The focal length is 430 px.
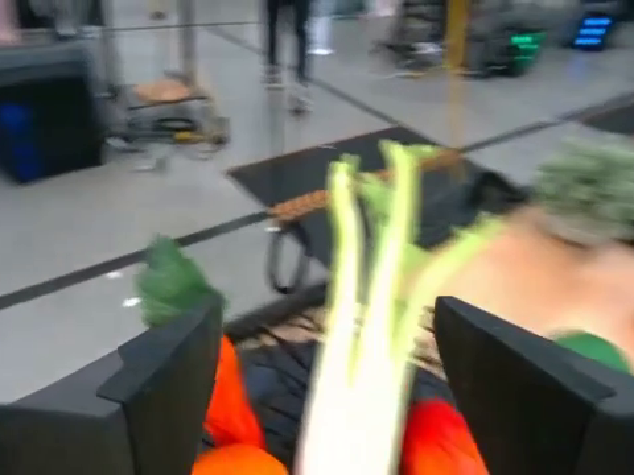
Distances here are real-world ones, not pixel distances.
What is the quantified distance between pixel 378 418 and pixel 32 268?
5.804 ft

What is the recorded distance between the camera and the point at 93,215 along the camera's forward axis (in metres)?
1.923

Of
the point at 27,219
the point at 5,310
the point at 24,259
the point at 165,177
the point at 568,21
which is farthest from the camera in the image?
the point at 568,21

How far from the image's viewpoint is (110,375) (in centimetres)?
6.3

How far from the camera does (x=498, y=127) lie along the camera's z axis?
334.5cm

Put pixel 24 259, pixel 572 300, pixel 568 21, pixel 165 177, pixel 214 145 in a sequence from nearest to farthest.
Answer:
pixel 572 300 < pixel 24 259 < pixel 165 177 < pixel 214 145 < pixel 568 21

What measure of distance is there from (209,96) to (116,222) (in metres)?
1.333

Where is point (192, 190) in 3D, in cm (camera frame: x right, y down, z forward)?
(-64.5, -24.1, 217.5)

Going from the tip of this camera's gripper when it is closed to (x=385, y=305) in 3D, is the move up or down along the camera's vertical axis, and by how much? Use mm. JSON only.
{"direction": "down", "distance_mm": 27}

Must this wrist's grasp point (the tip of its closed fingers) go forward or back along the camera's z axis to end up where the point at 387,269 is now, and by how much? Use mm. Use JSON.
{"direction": "forward", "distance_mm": 198}

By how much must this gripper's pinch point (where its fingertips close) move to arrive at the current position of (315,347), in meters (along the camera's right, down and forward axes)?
(-0.006, 0.090, 0.317)

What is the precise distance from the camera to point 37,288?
1542mm

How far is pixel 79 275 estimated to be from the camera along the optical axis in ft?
5.331

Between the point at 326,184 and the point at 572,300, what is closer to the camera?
the point at 572,300

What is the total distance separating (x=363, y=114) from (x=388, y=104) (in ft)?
1.096

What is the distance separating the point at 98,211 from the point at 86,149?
486 mm

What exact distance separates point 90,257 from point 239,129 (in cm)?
141.4

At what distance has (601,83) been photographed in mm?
4541

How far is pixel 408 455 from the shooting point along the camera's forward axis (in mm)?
304

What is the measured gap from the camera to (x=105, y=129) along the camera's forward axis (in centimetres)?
229.8

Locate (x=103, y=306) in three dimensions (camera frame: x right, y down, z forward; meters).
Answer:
(-0.779, 0.253, 1.508)

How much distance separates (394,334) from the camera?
303mm

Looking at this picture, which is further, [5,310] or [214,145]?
[214,145]

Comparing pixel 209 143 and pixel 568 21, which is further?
pixel 568 21

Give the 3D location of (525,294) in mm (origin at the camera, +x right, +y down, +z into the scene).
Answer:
(256, 71, 542)

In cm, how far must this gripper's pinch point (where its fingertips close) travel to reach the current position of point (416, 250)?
23.6

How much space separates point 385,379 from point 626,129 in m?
4.144
